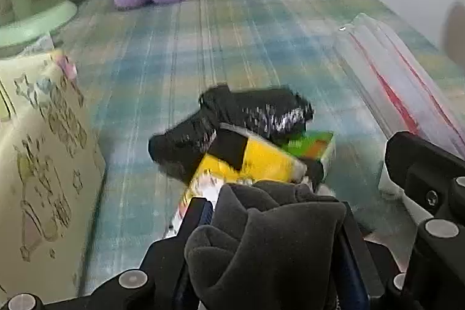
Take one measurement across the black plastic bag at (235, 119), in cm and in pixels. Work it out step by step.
Real size ≈ 10.2 cm
Edges: (150, 155), (296, 94)
Size in the image = sqrt((296 - 150)^2 + (155 - 94)^2) = 158 px
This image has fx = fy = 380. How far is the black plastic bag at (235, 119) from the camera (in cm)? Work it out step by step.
Depth = focal length * real size / size in the image = 380 * 10.2 / 158 = 24.5 cm
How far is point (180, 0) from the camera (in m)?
0.573
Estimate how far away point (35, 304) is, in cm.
6.2
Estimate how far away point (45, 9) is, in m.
0.540
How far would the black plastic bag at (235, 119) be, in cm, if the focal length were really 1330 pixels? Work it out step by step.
Depth = focal length * real size / size in the image = 1330 * 10.2 / 158 = 85.9 cm
